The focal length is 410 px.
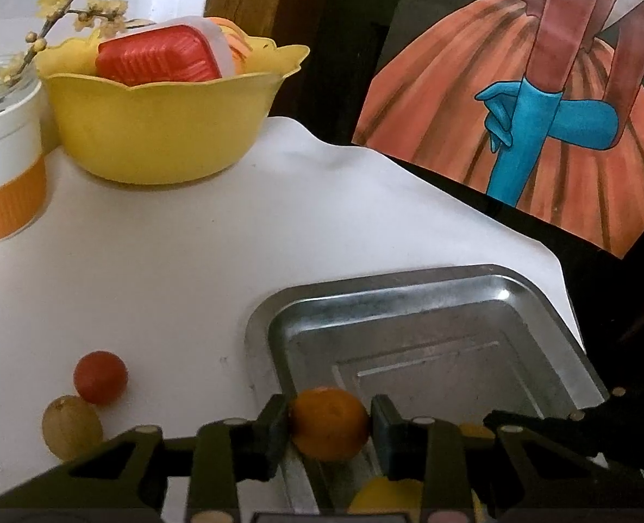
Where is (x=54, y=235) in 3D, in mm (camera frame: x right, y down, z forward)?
(-173, -22, 220)

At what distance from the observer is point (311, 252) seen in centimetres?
26.8

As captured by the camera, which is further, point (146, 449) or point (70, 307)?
point (70, 307)

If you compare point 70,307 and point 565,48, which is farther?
point 565,48

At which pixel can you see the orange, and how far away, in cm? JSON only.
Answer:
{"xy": [329, 422], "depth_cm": 13.3}

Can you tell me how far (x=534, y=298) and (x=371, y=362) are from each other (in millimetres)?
129

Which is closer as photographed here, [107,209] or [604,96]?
[107,209]

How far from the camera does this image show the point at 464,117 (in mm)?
575

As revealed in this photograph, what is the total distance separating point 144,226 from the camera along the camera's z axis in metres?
0.247

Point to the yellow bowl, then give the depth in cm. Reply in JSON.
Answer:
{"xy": [152, 115], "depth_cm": 21.1}

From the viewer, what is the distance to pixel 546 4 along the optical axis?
430mm

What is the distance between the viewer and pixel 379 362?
0.681ft

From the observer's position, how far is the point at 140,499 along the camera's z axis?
0.195 feet

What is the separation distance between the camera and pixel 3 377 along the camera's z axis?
5.64 inches

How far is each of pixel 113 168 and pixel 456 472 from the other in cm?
26.8

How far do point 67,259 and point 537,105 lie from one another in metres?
0.630

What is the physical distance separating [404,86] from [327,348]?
1.616 feet

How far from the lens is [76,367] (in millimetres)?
147

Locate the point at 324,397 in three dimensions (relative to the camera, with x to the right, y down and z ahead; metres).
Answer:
(0.001, 0.049, 0.140)

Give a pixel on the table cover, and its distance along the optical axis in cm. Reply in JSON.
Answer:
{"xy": [164, 266], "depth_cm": 22.6}
